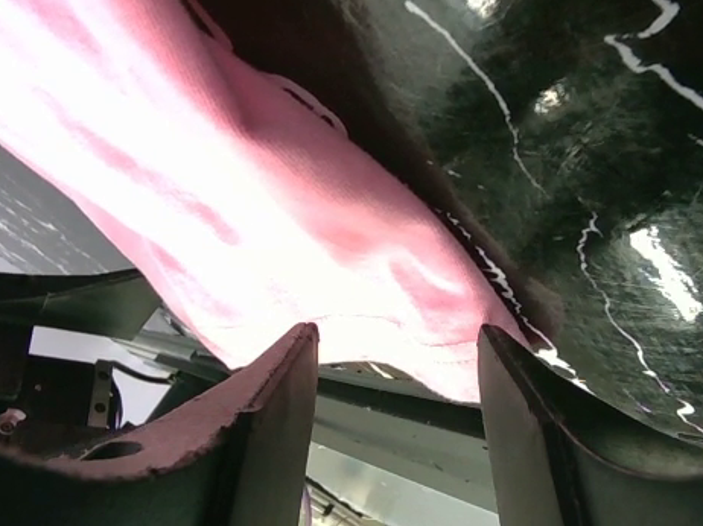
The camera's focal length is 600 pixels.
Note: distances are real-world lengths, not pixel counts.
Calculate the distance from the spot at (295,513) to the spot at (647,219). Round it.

About 9 centimetres apart.

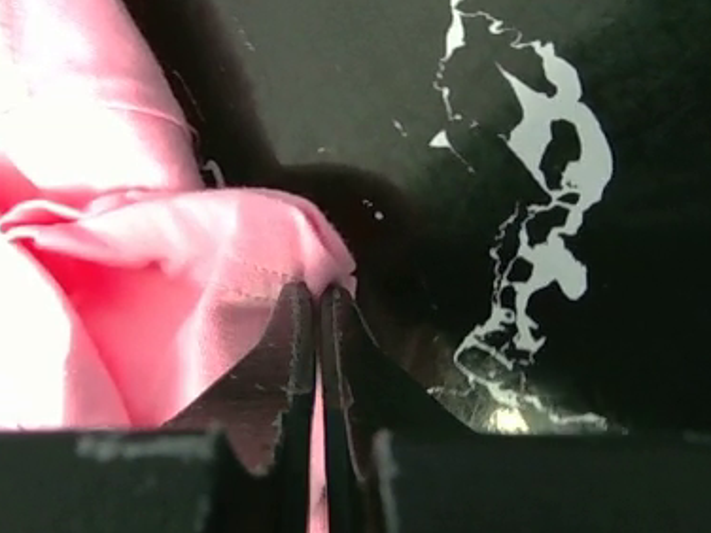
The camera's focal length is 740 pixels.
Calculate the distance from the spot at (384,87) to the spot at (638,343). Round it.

About 6 centimetres apart.

